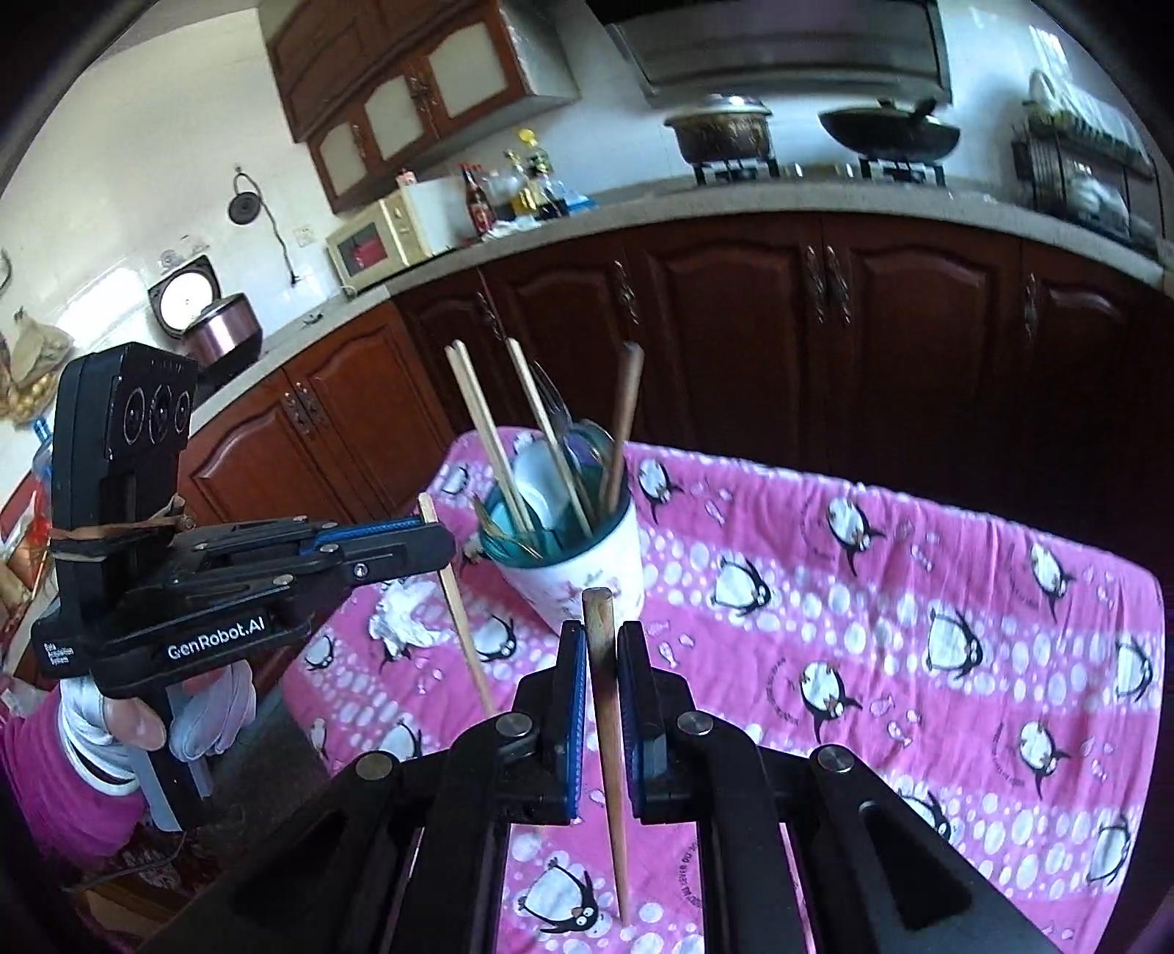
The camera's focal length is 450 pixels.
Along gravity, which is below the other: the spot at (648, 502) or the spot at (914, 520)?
the spot at (648, 502)
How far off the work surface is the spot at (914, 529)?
4.7 cm
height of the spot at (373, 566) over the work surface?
22.6 cm
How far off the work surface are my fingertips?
20.2 cm
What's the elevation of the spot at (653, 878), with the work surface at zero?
0.0 cm
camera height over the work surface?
31.1 cm
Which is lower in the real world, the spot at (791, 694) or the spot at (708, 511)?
the spot at (791, 694)
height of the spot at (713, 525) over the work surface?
2.2 cm
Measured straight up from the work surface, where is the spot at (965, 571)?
3.6 cm
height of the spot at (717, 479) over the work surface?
4.8 cm
